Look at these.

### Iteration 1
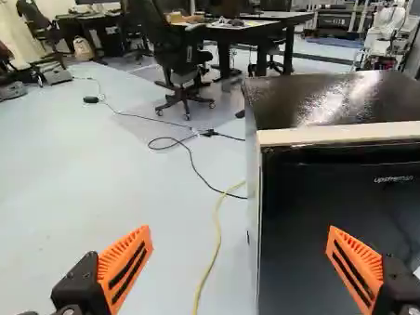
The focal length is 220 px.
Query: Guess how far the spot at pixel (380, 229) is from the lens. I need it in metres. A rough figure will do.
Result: 0.4 m, roughly.
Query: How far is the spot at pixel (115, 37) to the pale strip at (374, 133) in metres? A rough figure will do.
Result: I'd say 6.1 m.
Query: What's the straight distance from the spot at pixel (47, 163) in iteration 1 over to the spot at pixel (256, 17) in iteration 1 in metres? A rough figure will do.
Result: About 2.2 m apart.

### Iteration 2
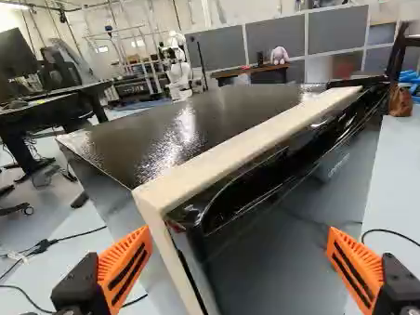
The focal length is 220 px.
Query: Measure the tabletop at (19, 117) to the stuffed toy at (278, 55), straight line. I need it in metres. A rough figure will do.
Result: Looks like 2.7 m.

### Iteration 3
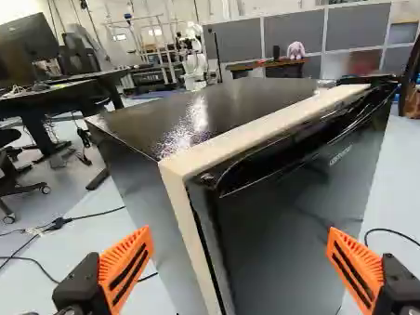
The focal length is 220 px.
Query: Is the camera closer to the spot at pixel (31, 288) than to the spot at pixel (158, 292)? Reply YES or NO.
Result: NO.
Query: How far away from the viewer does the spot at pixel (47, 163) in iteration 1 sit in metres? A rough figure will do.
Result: Depth: 2.0 m.

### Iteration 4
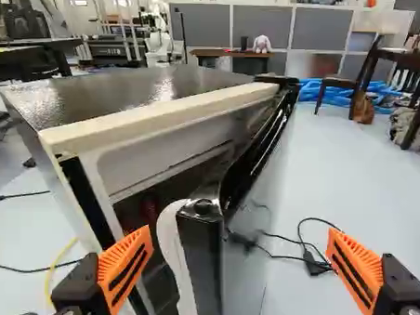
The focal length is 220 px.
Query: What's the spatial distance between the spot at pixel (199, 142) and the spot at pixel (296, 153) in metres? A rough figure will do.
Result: Straight line: 1.6 m.

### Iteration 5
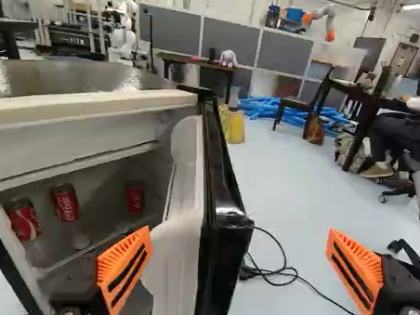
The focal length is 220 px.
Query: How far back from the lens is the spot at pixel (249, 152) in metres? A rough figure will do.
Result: 2.3 m.

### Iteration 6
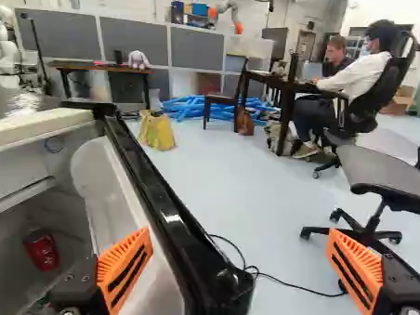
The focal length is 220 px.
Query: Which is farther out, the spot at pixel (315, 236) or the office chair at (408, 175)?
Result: I'd go with the spot at pixel (315, 236).
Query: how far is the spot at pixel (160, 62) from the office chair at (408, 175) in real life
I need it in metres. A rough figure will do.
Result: Close to 3.4 m.
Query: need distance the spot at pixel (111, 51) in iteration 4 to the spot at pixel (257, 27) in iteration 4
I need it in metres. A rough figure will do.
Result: The distance is about 3.5 m.
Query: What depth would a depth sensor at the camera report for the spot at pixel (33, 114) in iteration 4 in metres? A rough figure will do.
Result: 0.3 m or so.
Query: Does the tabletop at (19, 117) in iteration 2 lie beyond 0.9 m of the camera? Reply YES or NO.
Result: YES.
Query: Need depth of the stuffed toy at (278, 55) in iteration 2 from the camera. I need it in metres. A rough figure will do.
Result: 2.9 m from the camera.
